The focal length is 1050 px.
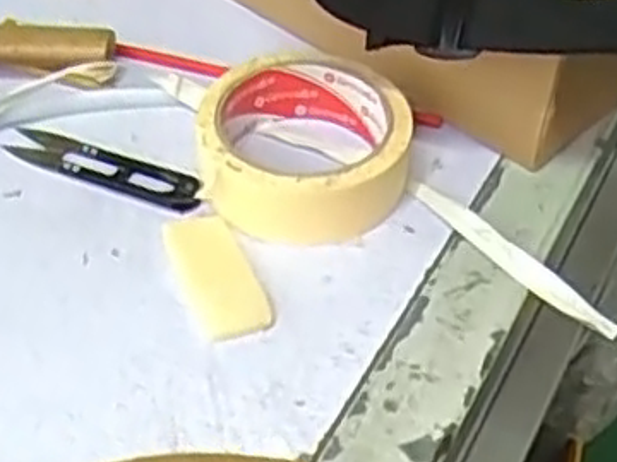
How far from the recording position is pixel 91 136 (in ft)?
1.67

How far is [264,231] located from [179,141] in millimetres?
80

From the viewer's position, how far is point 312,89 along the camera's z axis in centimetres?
51.3

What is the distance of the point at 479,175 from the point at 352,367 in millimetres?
133

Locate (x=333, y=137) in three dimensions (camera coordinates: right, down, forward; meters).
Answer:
(0.012, -0.046, 0.517)

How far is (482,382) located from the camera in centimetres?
41.9

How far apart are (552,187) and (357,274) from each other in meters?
0.11

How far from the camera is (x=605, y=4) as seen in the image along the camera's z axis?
45.0cm

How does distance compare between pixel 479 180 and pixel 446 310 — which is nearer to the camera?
pixel 446 310

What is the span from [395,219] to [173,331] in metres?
0.12

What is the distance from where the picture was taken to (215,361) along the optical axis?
1.385ft

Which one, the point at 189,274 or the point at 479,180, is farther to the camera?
the point at 479,180

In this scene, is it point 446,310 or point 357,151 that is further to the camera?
point 357,151

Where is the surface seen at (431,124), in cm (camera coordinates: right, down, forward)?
(6.1, -5.3, 52.0)

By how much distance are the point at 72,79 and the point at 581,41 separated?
25.4 centimetres

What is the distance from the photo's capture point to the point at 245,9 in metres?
0.59

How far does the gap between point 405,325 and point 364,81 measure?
12.3cm

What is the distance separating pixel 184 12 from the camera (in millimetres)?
609

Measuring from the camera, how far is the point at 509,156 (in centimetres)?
51.6

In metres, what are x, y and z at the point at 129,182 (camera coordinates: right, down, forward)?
(-0.083, -0.023, 0.486)

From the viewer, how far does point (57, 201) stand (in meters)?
0.48
